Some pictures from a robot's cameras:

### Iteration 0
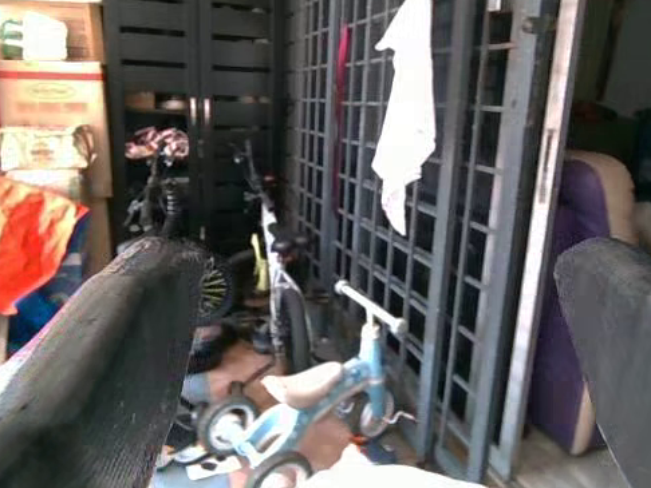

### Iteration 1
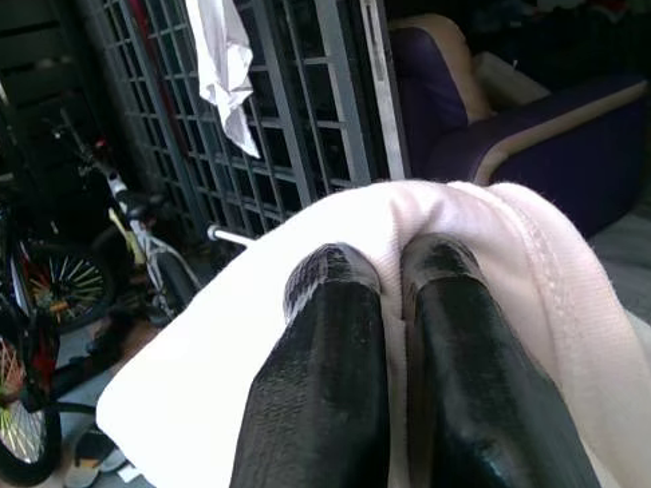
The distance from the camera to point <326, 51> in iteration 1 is three feet.
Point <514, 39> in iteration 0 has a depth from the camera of three feet.
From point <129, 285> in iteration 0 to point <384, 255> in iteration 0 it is five feet.
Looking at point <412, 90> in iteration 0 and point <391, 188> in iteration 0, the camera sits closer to point <412, 90> in iteration 0.
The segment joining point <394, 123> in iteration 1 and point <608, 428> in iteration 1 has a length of four feet.
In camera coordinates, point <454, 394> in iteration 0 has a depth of four feet.
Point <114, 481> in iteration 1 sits four feet from the camera.
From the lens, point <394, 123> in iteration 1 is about four feet away.
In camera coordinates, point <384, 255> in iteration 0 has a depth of five feet.
